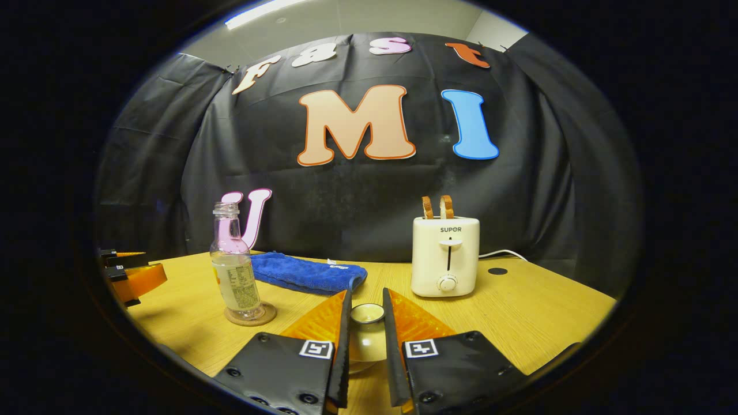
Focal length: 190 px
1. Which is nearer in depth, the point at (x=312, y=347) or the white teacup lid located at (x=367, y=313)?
the point at (x=312, y=347)
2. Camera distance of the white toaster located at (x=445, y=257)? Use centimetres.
31 centimetres
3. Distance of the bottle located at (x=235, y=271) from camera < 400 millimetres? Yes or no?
yes
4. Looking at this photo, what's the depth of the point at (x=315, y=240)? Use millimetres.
682 millimetres
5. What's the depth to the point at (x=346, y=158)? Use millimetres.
602 millimetres
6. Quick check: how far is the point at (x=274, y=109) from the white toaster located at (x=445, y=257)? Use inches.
35 inches
